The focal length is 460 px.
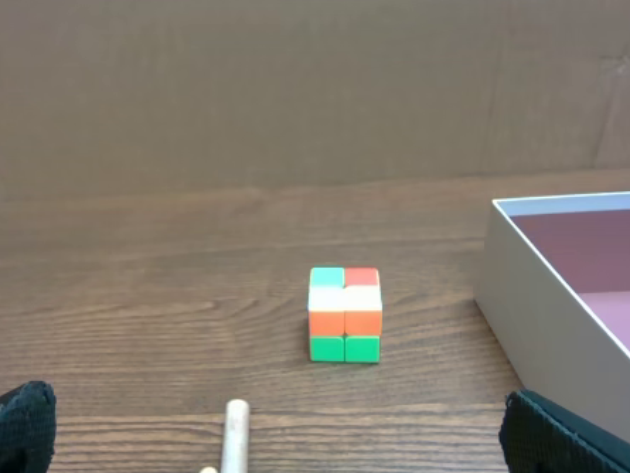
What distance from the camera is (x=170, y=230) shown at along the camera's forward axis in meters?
0.518

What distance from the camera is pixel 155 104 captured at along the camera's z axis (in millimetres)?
545

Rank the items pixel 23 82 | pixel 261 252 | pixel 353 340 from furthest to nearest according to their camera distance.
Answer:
pixel 23 82
pixel 261 252
pixel 353 340

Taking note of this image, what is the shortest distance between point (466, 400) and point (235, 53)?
1.405 ft

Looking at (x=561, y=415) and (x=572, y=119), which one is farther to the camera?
(x=572, y=119)

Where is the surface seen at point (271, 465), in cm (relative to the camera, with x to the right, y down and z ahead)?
(-2.6, 13.2, 26.1)

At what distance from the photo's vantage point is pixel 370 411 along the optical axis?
0.962ft

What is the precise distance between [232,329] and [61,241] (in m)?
0.271

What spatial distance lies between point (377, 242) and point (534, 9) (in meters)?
0.312

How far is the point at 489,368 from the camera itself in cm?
32.4

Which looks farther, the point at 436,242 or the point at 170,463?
the point at 436,242

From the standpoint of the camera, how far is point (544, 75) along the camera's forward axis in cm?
55.5

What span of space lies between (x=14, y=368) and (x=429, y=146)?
0.501 m

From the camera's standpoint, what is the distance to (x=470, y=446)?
0.271 m

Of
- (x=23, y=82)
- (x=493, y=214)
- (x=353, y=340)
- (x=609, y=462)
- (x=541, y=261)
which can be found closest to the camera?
(x=609, y=462)

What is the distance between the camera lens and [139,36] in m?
0.506

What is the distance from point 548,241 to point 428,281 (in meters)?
0.101

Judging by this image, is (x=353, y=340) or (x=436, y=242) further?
(x=436, y=242)

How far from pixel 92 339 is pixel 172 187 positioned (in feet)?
0.928

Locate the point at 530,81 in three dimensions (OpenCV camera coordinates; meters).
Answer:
(0.252, -0.182, 0.558)

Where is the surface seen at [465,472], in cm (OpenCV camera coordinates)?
(8.2, 13.0, 25.7)

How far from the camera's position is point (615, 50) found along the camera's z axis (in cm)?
54.6

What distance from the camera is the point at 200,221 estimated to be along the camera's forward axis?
0.532 metres
